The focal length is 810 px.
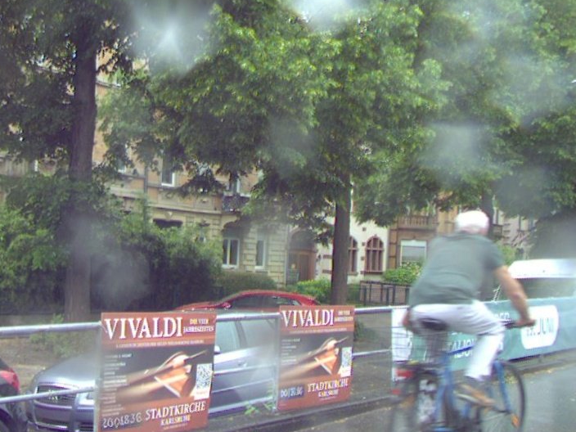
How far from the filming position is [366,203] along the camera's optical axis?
3668 centimetres

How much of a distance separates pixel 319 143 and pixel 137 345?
12.1 m

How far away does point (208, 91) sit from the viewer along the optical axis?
12.3 metres

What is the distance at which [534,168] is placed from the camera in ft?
102

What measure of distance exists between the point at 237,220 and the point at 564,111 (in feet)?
54.1

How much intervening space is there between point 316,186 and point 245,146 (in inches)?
144

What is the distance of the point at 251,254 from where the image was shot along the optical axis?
43.1 m

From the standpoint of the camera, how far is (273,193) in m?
24.1

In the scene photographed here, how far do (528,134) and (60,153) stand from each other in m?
19.2

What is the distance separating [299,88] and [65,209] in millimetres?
5317

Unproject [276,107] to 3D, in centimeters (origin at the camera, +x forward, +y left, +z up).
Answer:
(1246, 20, 154)

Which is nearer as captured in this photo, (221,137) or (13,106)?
(221,137)

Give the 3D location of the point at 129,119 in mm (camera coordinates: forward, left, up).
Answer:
(23740, 4624, 2754)

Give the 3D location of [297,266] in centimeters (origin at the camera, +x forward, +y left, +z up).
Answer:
(4715, -40, -271)

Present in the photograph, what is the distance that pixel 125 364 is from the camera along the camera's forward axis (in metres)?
5.28

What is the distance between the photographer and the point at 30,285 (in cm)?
2178

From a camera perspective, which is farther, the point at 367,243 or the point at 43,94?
the point at 367,243

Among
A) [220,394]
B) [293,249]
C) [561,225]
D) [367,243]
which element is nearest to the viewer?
[220,394]

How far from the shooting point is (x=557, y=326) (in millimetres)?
12023

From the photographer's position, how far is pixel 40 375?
8427mm

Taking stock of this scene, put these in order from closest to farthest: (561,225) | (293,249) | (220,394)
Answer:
1. (220,394)
2. (561,225)
3. (293,249)

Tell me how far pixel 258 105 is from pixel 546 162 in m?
21.1

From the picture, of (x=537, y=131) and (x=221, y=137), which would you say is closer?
(x=221, y=137)
